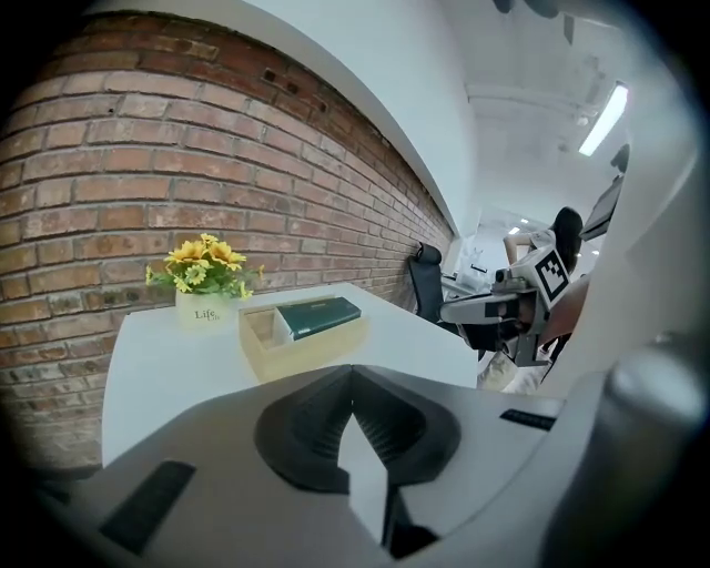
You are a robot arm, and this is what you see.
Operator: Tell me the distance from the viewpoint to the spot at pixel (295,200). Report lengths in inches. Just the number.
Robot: 18.2
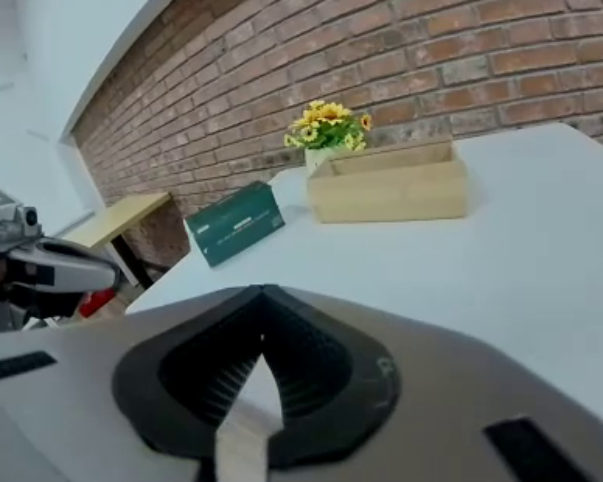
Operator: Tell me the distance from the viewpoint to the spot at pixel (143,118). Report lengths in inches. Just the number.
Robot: 34.5
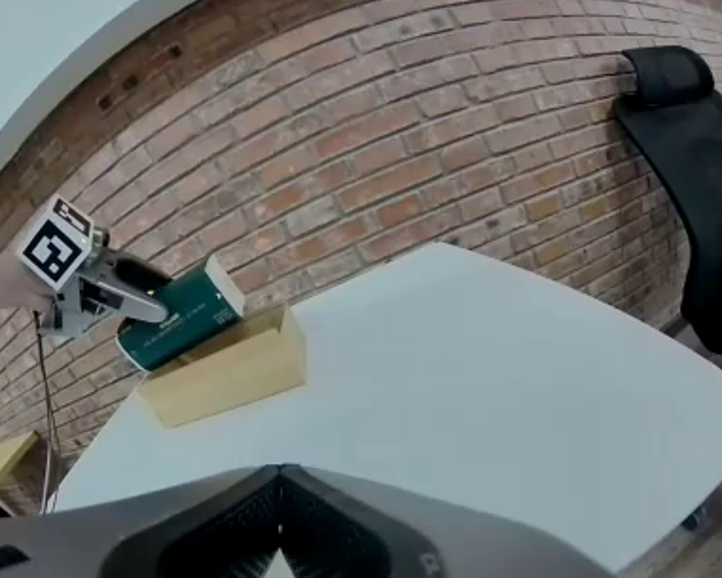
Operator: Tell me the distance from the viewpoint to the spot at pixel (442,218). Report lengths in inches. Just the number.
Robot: 25.8
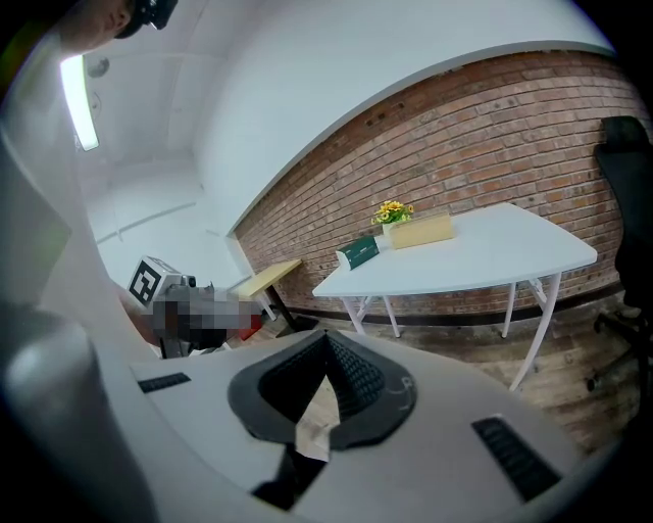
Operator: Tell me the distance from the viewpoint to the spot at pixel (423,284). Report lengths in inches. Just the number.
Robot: 12.4
